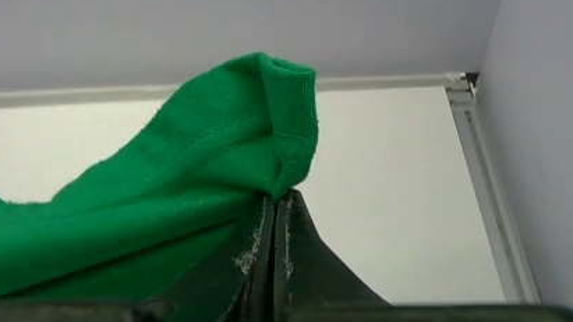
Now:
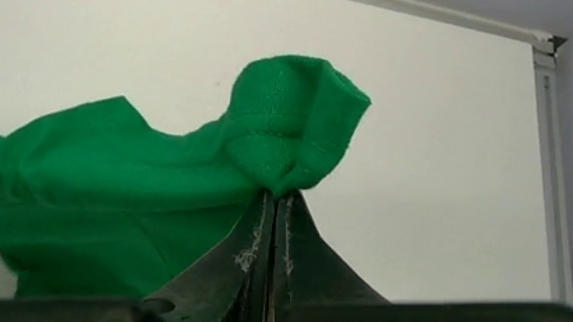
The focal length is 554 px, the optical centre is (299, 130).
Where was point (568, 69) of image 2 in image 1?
[485, 100]
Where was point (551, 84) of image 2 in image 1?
[473, 117]
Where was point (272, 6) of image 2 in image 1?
hidden
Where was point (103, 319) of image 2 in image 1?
on the gripper
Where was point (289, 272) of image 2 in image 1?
on the gripper
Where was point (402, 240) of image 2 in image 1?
hidden
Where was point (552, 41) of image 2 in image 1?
[466, 78]
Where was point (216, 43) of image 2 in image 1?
hidden
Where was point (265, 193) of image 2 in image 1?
on the gripper
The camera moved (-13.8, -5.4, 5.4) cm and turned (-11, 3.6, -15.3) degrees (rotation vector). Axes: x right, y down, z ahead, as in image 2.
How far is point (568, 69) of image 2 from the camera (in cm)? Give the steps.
Same point in image 1: (485, 100)
Lens distortion: small
Corrected for the turn = (485, 100) rotated by (11, -3.6, 15.3) degrees = (466, 40)
Parallax in x = 466 - 568 = -102 px
Pixels from centre = 466 - 299 = 167 px
Depth = (focal length * move right - pixels from centre * move ahead) / parallax = (554 * (-13.8) - 167 * 5.4) / (-102) = (-7645.2 - 901.8) / (-102) = -8547 / (-102) = 83.8 cm
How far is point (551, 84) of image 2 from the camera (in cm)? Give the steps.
Same point in image 1: (473, 117)
Lens distortion: small
Corrected for the turn = (473, 117) rotated by (11, -3.6, 15.3) degrees = (449, 53)
Parallax in x = 449 - 551 = -102 px
Pixels from centre = 449 - 299 = 150 px
Depth = (focal length * move right - pixels from centre * move ahead) / parallax = (554 * (-13.8) - 150 * 5.4) / (-102) = (-7645.2 - 810) / (-102) = -8455.2 / (-102) = 82.9 cm
